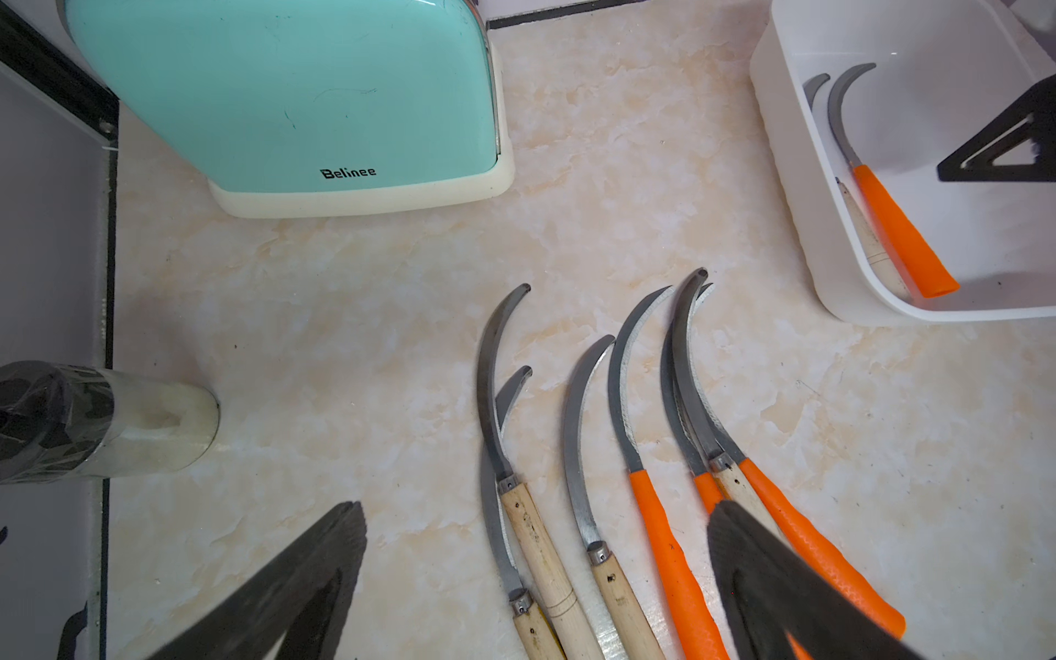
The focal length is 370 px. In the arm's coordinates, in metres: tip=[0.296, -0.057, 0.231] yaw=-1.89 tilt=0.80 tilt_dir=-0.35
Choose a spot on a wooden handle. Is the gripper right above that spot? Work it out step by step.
Wooden handle: pixel (559, 599)
Where the gripper would land: (525, 475)
Gap right in the image ≈ 0.024 m
Gap up in the image ≈ -0.074 m
Image right, in the arm's axes = (cos(yaw), sin(yaw)) = (cos(-1.89), sin(-1.89)) = (-0.314, -0.949)
Image up, in the arm's axes = (-sin(yaw), cos(yaw)) = (0.949, -0.314)
Move = gap right × image right + gap up × image up = 0.024 × (-0.314, -0.949) + (-0.074) × (0.949, -0.314) = (-0.078, 0.000) m
New position = tip + move = (0.296, -0.057) + (-0.078, 0.000) = (0.218, -0.057) m
Length of the move = √((-0.078)² + 0.000²) = 0.078 m
Lined up (within 0.02 m)? 0.078 ≥ 0.02, so no
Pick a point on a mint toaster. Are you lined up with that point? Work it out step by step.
Mint toaster: pixel (331, 106)
Where the gripper would land: (525, 475)
Gap right in the image ≈ -0.134 m
Gap up in the image ≈ 0.225 m
Image right, in the arm's axes = (cos(yaw), sin(yaw)) = (cos(-1.89), sin(-1.89)) = (-0.314, -0.949)
Image up, in the arm's axes = (-sin(yaw), cos(yaw)) = (0.949, -0.314)
Move = gap right × image right + gap up × image up = -0.134 × (-0.314, -0.949) + 0.225 × (0.949, -0.314) = (0.256, 0.057) m
New position = tip + move = (0.296, -0.057) + (0.256, 0.057) = (0.552, 0.000) m
Length of the move = √(0.256² + 0.057²) = 0.262 m
Lined up (within 0.02 m)? 0.262 ≥ 0.02, so no
